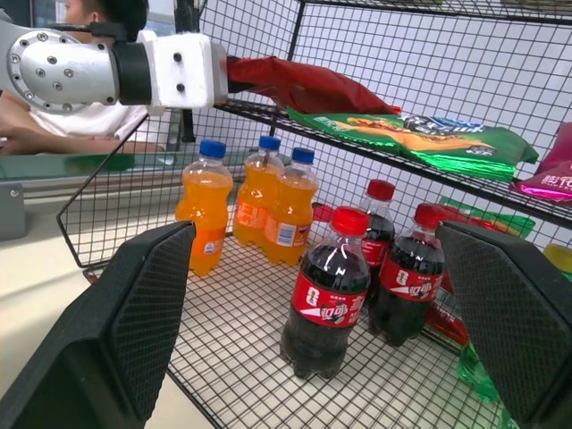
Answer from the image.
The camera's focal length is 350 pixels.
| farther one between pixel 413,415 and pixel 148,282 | pixel 413,415 |
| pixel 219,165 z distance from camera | 16 inches |
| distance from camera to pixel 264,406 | 11 inches |
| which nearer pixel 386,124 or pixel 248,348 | pixel 386,124 |
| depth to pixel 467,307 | 3 inches |
